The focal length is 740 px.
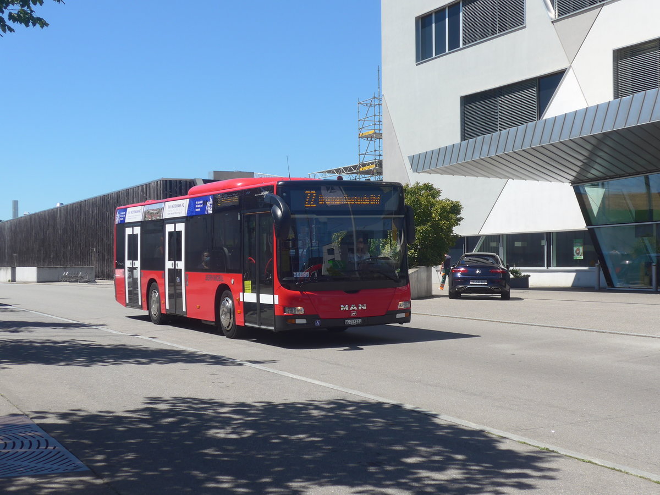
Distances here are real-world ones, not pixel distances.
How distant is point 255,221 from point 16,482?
8.25m

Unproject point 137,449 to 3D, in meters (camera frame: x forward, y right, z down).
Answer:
(5.76, -1.50, 1.57)

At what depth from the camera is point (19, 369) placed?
1014 cm

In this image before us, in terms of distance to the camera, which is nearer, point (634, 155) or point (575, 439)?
point (575, 439)

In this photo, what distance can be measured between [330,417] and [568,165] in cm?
2260

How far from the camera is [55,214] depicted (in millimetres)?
77188

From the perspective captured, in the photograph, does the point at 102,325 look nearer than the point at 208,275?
No

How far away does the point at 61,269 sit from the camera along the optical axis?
6431 cm

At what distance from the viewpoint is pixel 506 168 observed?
95.8 feet

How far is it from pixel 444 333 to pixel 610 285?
17535 millimetres

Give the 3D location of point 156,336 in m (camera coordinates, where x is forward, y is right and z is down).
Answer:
(14.70, -3.44, 1.77)

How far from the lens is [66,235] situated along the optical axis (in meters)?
73.9

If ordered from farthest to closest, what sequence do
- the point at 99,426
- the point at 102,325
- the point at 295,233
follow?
the point at 102,325 → the point at 295,233 → the point at 99,426

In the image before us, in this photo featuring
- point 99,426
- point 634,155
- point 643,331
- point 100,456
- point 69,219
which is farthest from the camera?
point 69,219

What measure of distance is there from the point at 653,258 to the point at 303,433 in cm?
2460

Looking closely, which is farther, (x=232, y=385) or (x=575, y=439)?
(x=232, y=385)

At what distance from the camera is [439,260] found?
92.1 feet

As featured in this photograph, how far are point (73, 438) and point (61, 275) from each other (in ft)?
201

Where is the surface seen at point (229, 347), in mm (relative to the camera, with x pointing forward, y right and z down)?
(12586, -1715, 1705)

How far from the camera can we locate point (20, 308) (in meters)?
24.5

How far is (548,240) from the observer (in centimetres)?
3531

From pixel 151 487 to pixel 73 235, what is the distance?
71.3m

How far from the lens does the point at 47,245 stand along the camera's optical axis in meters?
79.7
